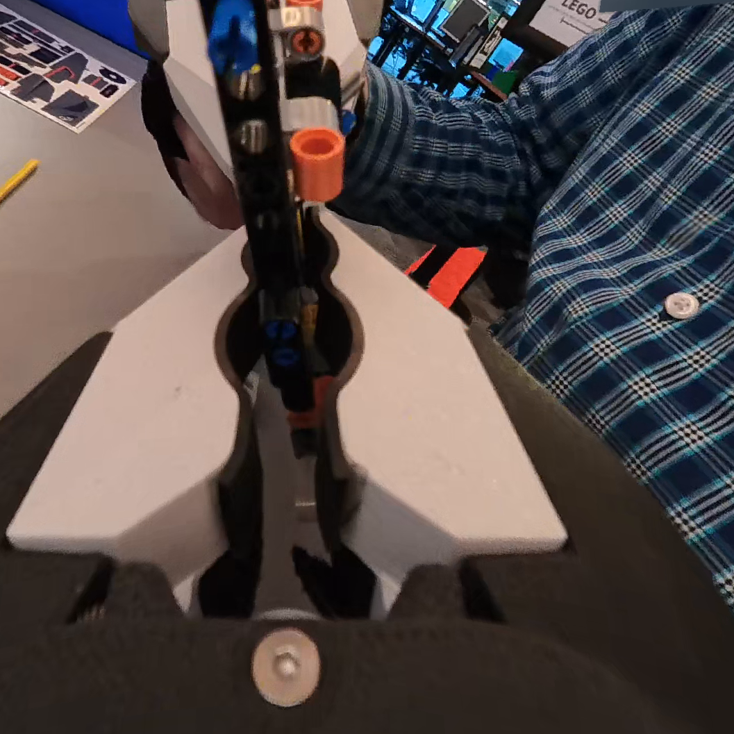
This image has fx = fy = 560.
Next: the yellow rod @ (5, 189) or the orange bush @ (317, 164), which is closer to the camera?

The orange bush is nearer the lens.

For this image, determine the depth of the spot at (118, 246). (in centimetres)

Estimated at 28 cm.

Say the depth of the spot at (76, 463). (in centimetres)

Somewhere near 7 cm.

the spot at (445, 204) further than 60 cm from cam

No.

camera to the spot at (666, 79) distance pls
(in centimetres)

About 29 cm.

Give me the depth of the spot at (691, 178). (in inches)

Its depth is about 10 in.

